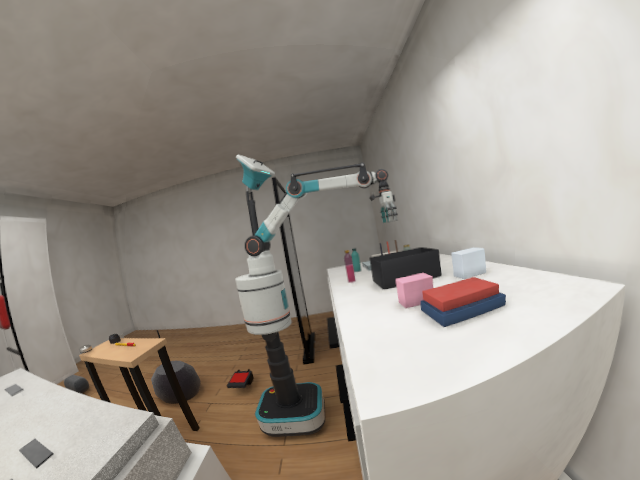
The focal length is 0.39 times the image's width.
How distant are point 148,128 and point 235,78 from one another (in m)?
1.13

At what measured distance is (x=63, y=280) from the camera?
249.6 cm

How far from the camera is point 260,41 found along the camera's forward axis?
1.32 metres

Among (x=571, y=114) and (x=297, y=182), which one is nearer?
(x=571, y=114)

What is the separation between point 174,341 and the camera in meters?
3.42

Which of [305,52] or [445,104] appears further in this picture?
[305,52]

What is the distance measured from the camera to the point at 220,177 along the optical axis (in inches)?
159.79

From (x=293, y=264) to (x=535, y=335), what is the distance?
2464mm

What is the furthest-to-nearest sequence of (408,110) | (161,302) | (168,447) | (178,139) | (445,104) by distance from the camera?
(161,302) → (178,139) → (408,110) → (445,104) → (168,447)

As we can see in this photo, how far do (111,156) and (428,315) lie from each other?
11.422 ft

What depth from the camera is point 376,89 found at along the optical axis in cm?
224.6

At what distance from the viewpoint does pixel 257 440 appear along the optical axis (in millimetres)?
1286

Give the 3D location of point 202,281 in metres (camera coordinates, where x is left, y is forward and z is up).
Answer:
(2.113, 4.096, -0.746)

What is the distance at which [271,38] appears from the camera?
1310mm

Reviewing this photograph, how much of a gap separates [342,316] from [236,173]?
3846 mm

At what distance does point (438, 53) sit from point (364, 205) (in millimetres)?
2988

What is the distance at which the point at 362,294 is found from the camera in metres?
1.06

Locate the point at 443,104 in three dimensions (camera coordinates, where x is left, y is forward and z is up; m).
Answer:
(-0.812, 1.329, 0.891)

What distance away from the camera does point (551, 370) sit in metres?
0.31

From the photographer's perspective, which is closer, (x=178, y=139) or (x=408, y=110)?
(x=408, y=110)

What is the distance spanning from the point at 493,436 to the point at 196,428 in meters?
1.96

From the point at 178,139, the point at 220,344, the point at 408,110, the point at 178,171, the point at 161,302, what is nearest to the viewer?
the point at 408,110

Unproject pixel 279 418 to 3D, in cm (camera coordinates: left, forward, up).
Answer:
(26.0, 130.0, -114.7)
